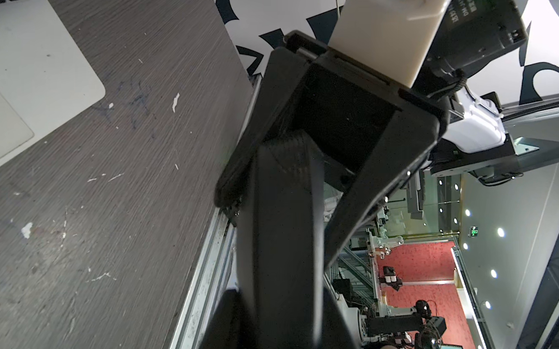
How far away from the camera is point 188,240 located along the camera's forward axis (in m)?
0.393

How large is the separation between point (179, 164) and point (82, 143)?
0.140 m

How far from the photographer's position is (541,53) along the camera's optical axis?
622mm

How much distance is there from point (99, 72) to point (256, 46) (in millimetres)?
477

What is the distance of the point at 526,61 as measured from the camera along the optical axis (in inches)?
25.06

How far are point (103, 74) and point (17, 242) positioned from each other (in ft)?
0.558

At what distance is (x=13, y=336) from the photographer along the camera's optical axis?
0.668ft

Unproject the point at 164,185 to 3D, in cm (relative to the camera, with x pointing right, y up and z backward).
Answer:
(-14.8, -1.2, -36.3)

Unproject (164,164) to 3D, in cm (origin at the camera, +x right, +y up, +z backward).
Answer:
(-15.1, 1.3, -36.5)

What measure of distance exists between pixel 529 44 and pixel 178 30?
0.736m

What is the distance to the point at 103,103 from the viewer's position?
290mm

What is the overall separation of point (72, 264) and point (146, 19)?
0.970 feet

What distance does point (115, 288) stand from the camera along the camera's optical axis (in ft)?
0.928

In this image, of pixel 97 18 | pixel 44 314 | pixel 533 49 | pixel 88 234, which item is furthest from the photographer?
pixel 533 49

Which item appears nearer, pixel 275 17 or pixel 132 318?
pixel 132 318

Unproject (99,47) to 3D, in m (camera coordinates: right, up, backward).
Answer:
(-0.196, 0.130, -0.290)

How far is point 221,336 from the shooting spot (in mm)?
74

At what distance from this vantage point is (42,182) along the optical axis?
0.228m

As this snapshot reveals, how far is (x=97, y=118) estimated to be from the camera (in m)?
0.280

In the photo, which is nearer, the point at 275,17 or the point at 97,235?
the point at 97,235

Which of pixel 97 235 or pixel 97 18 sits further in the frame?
pixel 97 18

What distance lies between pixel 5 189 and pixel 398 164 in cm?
26.7

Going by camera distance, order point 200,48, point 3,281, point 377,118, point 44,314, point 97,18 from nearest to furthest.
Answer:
1. point 377,118
2. point 3,281
3. point 44,314
4. point 97,18
5. point 200,48
